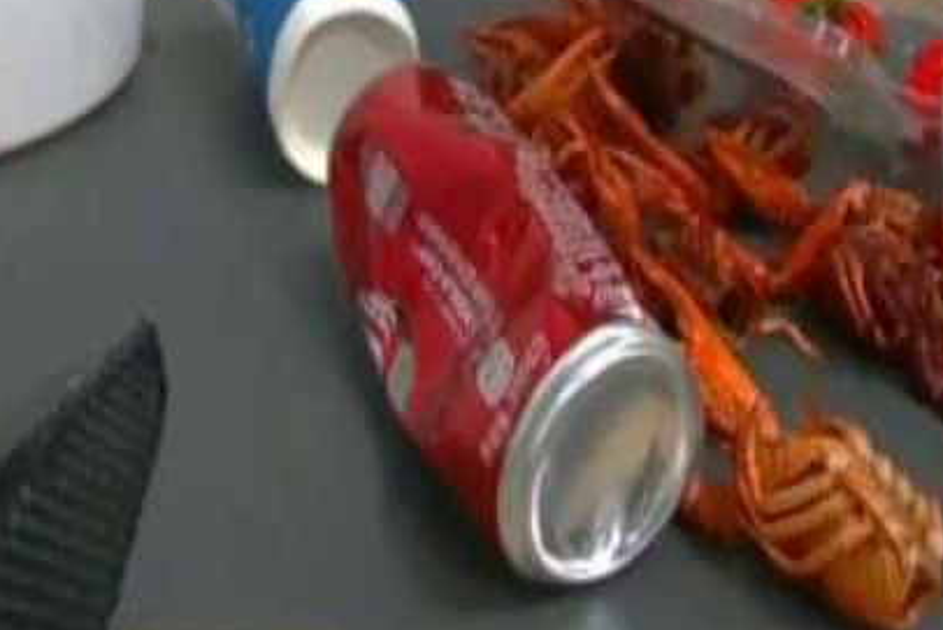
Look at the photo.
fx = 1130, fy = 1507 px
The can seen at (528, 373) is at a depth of 26 cm.
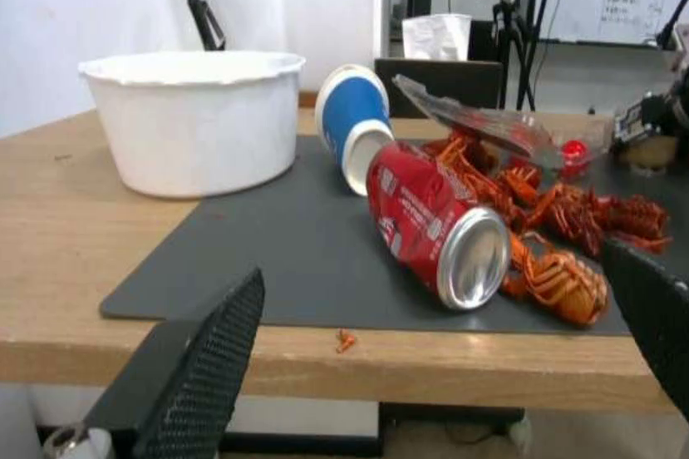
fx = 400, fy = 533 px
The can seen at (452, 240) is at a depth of 25 cm.
